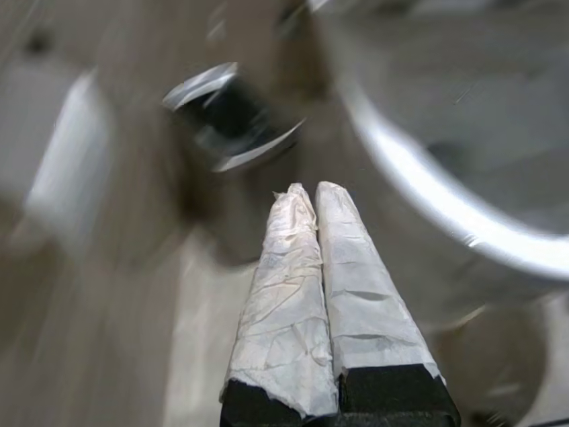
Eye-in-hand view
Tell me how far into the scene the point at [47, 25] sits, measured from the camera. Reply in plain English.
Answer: The distance from the camera to the point at [47, 25] is 37.2 cm.
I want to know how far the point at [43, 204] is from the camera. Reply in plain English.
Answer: From where the picture was taken, the point at [43, 204] is about 22.9 cm away.
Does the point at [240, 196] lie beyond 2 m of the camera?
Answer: no
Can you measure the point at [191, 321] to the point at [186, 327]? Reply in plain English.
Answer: The direct distance between the point at [191, 321] and the point at [186, 327] works out to 1.5 cm.
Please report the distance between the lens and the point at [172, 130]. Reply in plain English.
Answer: The point at [172, 130] is at a depth of 77.7 cm.
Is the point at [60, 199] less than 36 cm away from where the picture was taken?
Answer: yes
